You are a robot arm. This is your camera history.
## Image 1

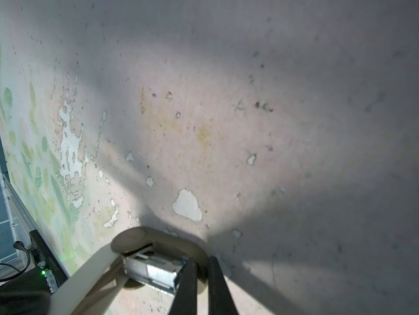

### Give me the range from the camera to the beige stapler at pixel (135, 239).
Somewhere near 111 mm.

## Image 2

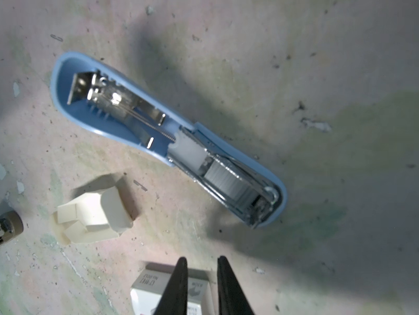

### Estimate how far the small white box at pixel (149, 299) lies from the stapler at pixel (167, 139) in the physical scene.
approx 100 mm

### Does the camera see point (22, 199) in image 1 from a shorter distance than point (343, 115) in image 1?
No

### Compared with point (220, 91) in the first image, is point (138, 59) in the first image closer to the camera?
No

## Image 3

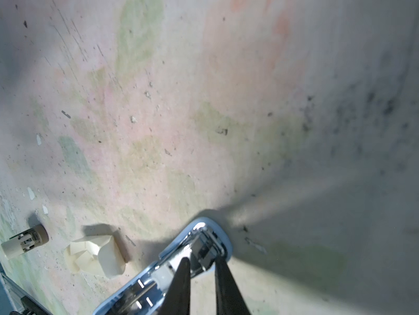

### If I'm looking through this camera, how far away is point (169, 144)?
The depth is 102 mm.

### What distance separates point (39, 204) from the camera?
The camera is 220 mm from point (39, 204).

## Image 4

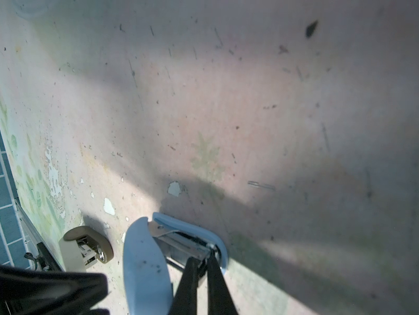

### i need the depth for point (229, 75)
It's 80 mm away.

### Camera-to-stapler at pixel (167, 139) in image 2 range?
About 91 mm from the camera.

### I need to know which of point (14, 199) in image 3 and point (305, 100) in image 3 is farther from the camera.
I think point (14, 199) in image 3.

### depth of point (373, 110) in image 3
It's roughly 62 mm from the lens.

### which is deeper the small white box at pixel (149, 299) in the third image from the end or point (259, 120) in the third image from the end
It would be the small white box at pixel (149, 299) in the third image from the end.

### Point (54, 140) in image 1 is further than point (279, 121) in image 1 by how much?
Point (54, 140) in image 1 is 121 mm farther back.

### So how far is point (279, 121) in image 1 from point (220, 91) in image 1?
27 mm

